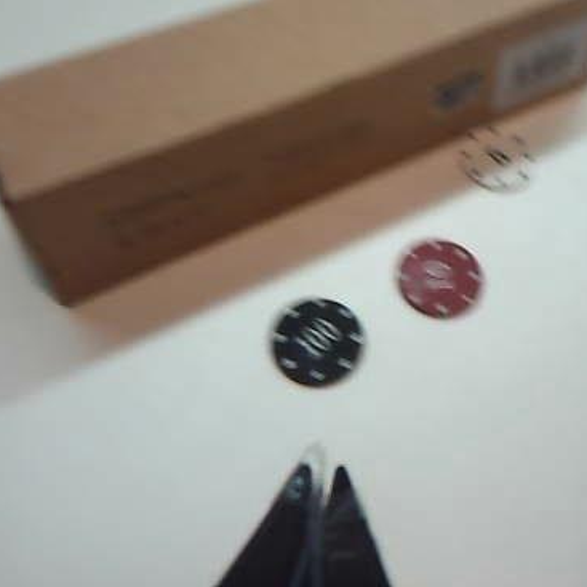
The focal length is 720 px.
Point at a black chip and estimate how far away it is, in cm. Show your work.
Location: (317, 338)
Edges: (277, 362), (358, 322)
Apparent span = √((358 − 277)² + (362 − 322)²) = 90 px
Actual span ≈ 3.6 cm
Depth = focal length × actual span ÷ apparent span = 720 × 3.6 ÷ 90 = 28.8 cm
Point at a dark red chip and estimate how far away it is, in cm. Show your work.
Location: (437, 274)
Edges: (399, 279), (482, 279)
Apparent span = 482 − 399 = 83 px
Actual span ≈ 3.7 cm
Depth = focal length × actual span ÷ apparent span = 720 × 3.7 ÷ 83 = 32.1 cm
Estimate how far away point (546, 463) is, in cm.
27.5
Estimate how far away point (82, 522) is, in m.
0.25
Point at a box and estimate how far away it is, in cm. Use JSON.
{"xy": [128, 154], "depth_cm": 26.5}
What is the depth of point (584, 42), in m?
0.37
